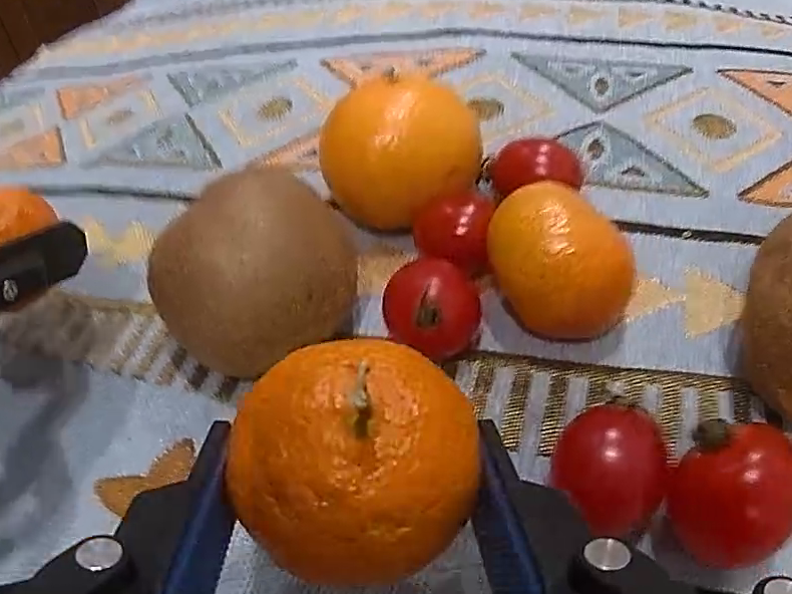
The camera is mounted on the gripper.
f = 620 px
<question>Of the small orange @ x=351, y=457 and the small red tomato @ x=741, y=480, which object has the smaller physical size?
[a] the small red tomato
[b] the small orange</question>
<answer>a</answer>
<question>The small orange @ x=351, y=457 is the target. Which way does the small red tomato @ x=741, y=480 have to move in the image to reach it, right or left?
[a] right
[b] left</question>
<answer>b</answer>
<question>Would a person carrying the small red tomato @ x=741, y=480 over to the brown kiwi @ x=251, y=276 have to move it toward the right or the left side of the photo?
[a] left
[b] right</question>
<answer>a</answer>
